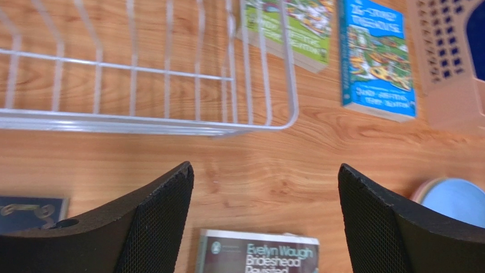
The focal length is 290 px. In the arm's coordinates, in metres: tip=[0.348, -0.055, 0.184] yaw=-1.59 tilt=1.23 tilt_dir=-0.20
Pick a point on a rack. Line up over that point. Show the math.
Rack: pixel (136, 55)
Spot straight below the gripper: (188, 198)
Offset right in the image ≈ -0.069 m
Offset up in the image ≈ 0.143 m
Image right, in the arm's axes = (cos(yaw), sin(yaw)) = (cos(-1.59), sin(-1.59)) = (-0.019, -1.000)
Image up, in the arm's axes = (-sin(yaw), cos(yaw)) = (1.000, -0.019)
Move = offset right · image right + offset up · image up = -0.069 · (-0.019, -1.000) + 0.143 · (1.000, -0.019) = (0.144, 0.066) m
Target = tip + move = (0.348, -0.055) + (0.144, 0.066) = (0.492, 0.011) m
Length of the move = √(0.144² + 0.066²) = 0.158 m
Lined up before moving (within 0.02 m)? 0.158 ≥ 0.02, so no
